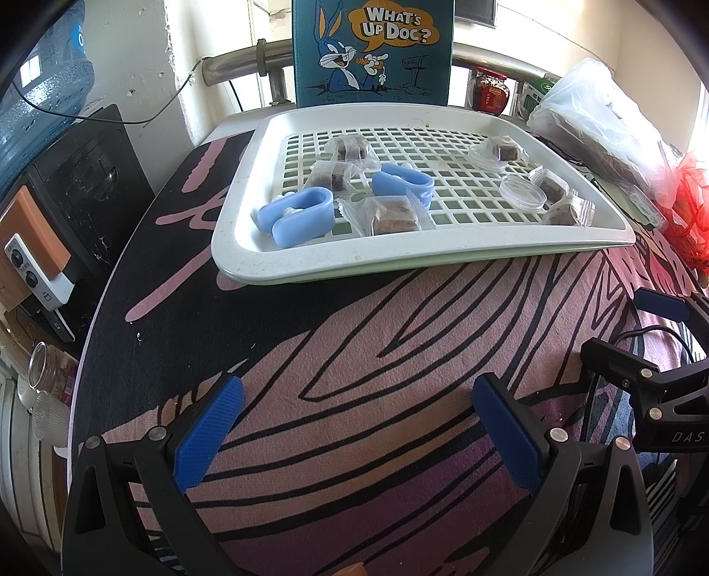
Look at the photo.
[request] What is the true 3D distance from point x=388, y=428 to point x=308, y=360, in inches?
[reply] Approx. 1.8 inches.
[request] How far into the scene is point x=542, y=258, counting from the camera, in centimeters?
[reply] Approx. 15.6 centimeters.
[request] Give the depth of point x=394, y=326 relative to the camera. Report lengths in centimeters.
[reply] Approx. 12.8 centimeters.
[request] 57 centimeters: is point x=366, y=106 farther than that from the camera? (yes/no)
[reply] No.
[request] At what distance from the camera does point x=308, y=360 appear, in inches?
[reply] Approx. 4.6 inches.
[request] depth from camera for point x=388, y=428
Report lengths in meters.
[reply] Approx. 0.100 meters.
